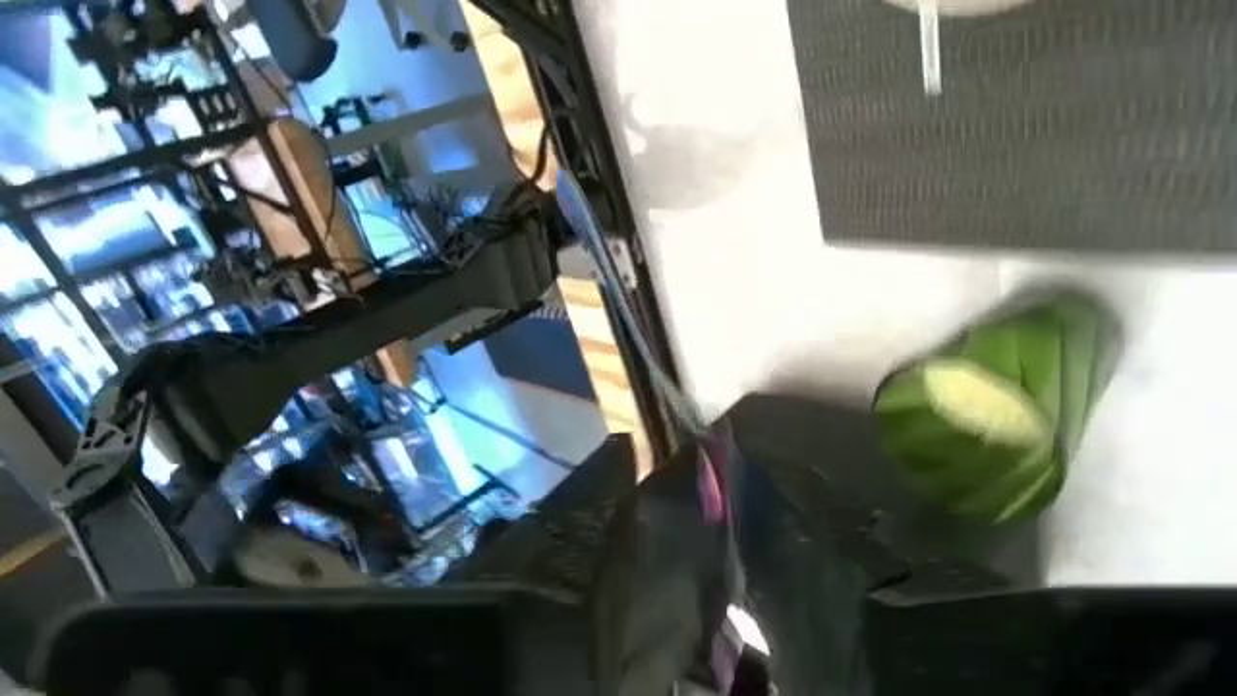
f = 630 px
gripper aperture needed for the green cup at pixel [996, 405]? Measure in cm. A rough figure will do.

~10 cm

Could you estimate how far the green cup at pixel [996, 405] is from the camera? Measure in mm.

~292 mm

